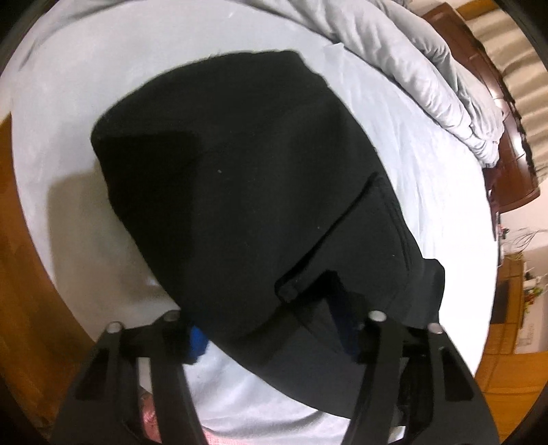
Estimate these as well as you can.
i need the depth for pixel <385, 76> 34.2 centimetres
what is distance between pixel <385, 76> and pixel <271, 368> 55.3 centimetres
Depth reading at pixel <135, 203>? 9.2 centimetres
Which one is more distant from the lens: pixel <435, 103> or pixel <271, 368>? Pixel <435, 103>
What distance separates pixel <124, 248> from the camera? 10.7 centimetres
